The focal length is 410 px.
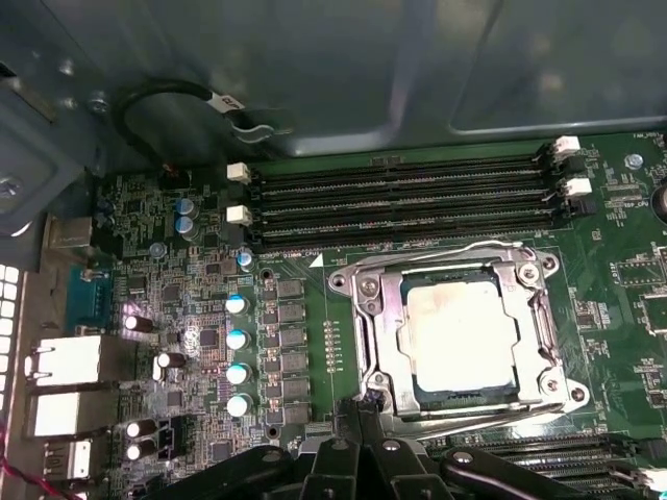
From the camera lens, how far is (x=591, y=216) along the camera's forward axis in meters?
0.19

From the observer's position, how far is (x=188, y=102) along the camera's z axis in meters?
0.16

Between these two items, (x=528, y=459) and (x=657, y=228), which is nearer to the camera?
(x=528, y=459)

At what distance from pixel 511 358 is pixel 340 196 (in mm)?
103

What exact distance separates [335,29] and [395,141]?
0.248 ft

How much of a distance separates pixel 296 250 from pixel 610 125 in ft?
0.54

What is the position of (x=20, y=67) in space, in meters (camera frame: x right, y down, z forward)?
(-0.092, -0.055, 0.120)

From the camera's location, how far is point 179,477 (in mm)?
167

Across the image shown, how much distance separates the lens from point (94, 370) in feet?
0.50

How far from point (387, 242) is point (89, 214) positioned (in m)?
0.14

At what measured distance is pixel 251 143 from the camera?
19.1 centimetres

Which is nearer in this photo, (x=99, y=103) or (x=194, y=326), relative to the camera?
(x=99, y=103)

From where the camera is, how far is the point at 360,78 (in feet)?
0.52

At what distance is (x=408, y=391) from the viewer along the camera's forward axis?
0.17 metres

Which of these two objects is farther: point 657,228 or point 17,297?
point 657,228

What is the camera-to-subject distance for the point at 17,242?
0.15 m

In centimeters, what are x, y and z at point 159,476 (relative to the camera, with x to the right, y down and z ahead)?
(-7.0, 9.0, 16.7)

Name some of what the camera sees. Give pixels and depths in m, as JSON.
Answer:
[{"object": "cpu", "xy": [460, 336], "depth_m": 0.172}, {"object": "green motherboard", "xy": [187, 301], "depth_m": 0.187}]
